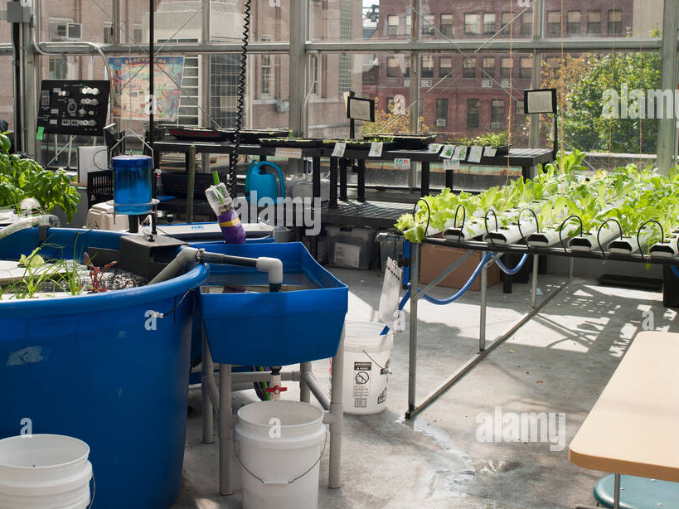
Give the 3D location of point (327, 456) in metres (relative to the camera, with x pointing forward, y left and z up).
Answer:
(3.90, 0.05, -0.83)

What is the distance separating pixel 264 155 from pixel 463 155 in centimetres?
169

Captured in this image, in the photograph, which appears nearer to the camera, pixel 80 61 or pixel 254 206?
pixel 254 206

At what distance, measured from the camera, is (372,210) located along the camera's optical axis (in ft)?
25.9

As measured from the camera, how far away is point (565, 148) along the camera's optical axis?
841 centimetres

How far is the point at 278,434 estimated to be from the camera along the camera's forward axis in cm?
316

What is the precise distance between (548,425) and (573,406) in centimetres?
36

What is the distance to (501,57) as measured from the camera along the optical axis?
852 cm

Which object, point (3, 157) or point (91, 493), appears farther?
point (3, 157)

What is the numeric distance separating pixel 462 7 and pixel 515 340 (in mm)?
3989

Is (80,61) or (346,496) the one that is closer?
(346,496)

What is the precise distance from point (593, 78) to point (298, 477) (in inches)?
233

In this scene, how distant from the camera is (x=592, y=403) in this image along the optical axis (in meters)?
4.64

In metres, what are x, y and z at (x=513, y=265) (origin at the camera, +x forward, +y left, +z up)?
(7.53, -1.35, -0.09)

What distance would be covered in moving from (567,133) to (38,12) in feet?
22.0

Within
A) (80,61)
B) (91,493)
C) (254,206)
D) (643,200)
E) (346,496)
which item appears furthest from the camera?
(80,61)

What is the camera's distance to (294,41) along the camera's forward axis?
9.21 m

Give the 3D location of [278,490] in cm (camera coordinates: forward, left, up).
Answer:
(318, 21, -79)

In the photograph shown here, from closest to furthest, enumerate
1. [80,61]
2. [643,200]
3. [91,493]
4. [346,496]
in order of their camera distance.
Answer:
[91,493]
[346,496]
[643,200]
[80,61]

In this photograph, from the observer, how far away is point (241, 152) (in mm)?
8256

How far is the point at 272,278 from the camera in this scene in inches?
128

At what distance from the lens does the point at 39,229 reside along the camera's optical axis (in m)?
4.04

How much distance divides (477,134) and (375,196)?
1080 millimetres
